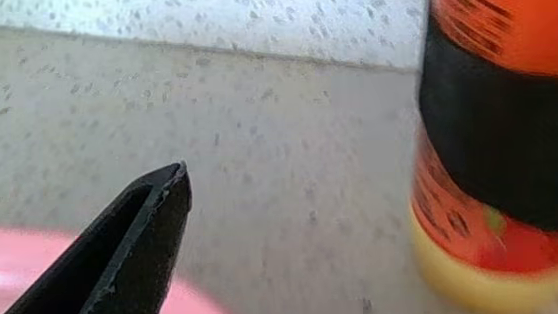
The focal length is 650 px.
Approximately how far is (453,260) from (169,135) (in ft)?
0.399

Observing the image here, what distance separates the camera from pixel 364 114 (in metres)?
0.248

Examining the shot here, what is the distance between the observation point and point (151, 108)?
260 millimetres

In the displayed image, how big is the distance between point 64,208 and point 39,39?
0.106 metres

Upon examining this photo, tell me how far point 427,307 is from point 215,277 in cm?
6.4

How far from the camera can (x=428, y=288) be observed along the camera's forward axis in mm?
187

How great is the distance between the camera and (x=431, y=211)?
0.167m

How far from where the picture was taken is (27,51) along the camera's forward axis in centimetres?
29.4

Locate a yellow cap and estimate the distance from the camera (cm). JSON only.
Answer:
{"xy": [497, 286], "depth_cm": 16.5}

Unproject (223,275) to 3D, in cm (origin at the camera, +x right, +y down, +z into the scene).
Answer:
(-1.6, 3.6, 19.8)

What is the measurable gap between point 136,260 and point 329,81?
17.5 centimetres

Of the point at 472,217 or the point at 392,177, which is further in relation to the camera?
the point at 392,177

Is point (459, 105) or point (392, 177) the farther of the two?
point (392, 177)

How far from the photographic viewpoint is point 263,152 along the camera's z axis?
237 mm

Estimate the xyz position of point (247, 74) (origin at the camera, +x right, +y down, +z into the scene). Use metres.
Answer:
(-0.011, -0.033, 0.273)

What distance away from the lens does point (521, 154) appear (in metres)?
0.137

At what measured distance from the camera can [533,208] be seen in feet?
0.473

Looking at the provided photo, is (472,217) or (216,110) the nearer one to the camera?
(472,217)
